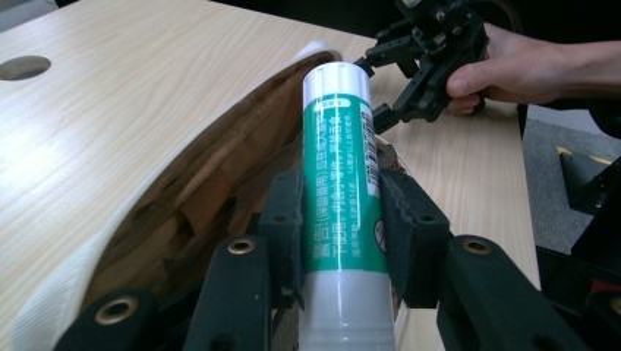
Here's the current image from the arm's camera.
The green-and-white tube at (340, 176) nearer to the lens than the surface at (394, 141)?
Yes.
camera distance: the surface at (470, 142) less than the surface at (347, 302)?
No.
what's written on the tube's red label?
the label is green, not red
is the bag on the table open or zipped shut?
open
Taking depth into account, what's the distance between the surface at (347, 302) and the surface at (470, 142) in m?
The distance of the surface at (347, 302) from the surface at (470, 142) is about 0.276 m.
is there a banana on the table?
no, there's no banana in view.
